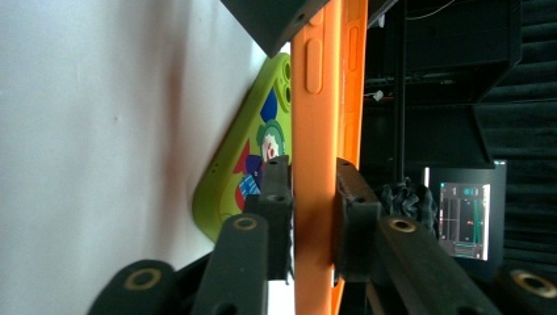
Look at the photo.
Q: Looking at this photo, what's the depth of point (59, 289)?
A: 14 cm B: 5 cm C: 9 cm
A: C
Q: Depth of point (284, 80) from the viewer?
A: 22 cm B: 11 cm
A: A
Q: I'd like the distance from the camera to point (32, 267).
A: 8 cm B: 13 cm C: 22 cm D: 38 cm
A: A
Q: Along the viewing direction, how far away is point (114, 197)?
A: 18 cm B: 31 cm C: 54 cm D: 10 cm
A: D
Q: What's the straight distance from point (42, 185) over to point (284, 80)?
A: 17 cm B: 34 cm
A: A
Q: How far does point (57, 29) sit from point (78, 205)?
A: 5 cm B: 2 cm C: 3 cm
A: A
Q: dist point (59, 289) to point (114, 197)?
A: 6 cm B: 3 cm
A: B
